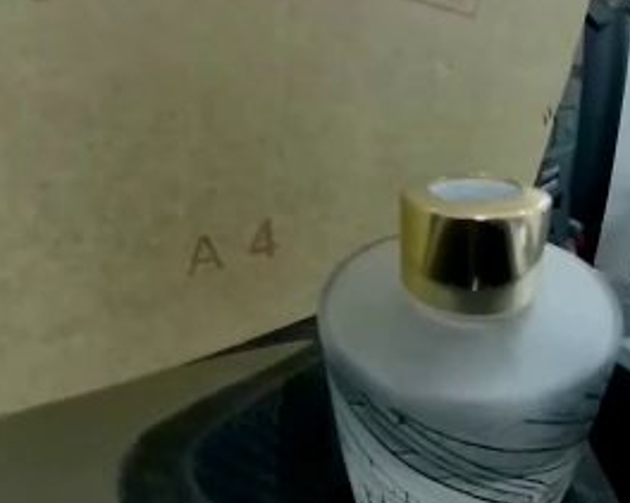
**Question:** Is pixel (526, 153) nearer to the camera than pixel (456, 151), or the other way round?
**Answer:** pixel (456, 151)

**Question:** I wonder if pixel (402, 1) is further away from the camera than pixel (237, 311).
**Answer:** no

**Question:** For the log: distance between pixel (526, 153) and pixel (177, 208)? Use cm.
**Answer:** 22.4 cm

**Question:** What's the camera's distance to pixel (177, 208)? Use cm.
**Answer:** 12.8 cm

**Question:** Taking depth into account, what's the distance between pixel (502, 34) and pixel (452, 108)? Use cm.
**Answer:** 5.2 cm

